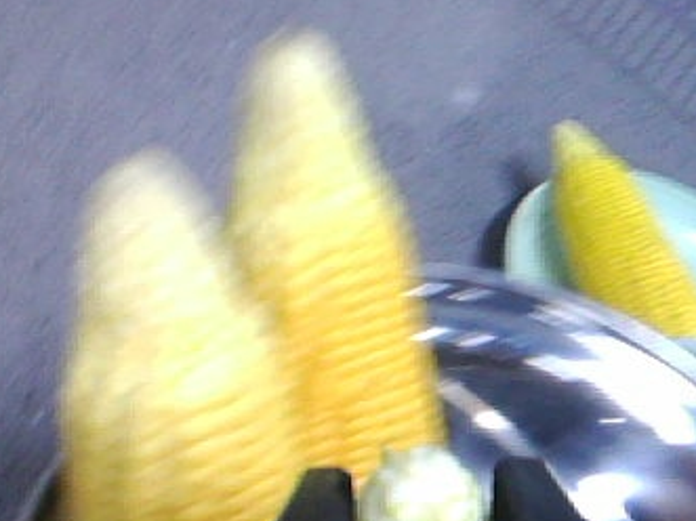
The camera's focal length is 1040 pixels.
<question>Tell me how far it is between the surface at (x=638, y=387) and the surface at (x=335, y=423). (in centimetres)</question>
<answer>Straight line: 11.3 centimetres.</answer>
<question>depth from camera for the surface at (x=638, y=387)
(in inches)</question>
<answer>That's 11.7 inches.</answer>
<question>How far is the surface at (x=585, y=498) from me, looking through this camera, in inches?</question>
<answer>The depth is 12.2 inches.</answer>
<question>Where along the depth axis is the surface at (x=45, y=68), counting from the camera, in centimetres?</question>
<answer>Looks like 49.5 centimetres.</answer>
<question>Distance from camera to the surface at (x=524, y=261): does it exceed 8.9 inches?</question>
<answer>yep</answer>
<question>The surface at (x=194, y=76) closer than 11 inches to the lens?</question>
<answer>nope</answer>
